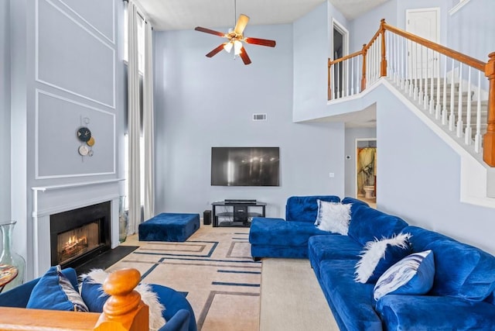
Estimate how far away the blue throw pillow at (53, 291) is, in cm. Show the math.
Edges: (26, 307), (87, 307)
True size ≈ 27.6 cm
Apparent size = 87 - 26 = 61 px
Focal length ≈ 250 px
Depth = focal length · true size / apparent size = 250 · 27.6 / 61 = 113.1 cm
